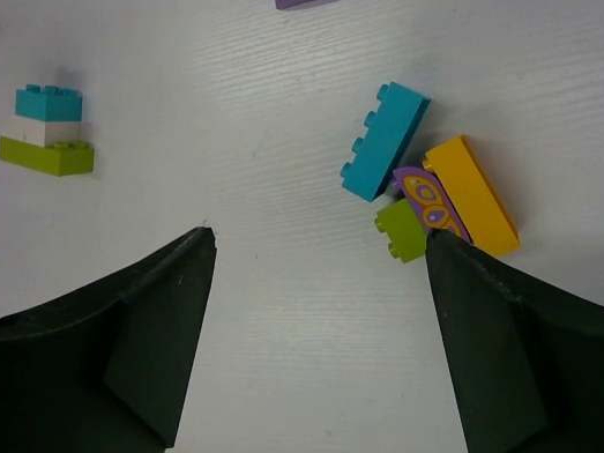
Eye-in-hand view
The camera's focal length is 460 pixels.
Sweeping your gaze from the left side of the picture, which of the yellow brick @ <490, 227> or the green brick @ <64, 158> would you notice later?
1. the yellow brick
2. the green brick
1.
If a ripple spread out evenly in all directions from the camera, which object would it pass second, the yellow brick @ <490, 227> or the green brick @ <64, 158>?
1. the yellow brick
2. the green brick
2.
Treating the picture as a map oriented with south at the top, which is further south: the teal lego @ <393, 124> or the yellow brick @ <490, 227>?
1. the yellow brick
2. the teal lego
2.
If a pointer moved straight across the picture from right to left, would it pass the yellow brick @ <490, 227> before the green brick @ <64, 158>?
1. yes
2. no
1.
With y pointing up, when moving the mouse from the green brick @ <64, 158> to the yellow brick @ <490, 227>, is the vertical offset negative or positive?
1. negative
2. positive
1.
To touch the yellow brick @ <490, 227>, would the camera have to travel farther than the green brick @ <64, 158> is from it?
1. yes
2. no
2.
